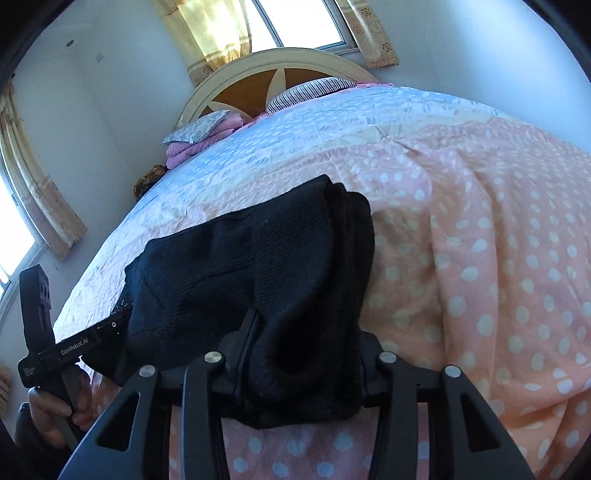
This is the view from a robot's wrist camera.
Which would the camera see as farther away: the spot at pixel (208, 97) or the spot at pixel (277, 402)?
spot at pixel (208, 97)
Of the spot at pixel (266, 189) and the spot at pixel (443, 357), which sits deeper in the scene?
spot at pixel (266, 189)
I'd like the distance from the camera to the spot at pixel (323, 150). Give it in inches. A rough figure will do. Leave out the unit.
14
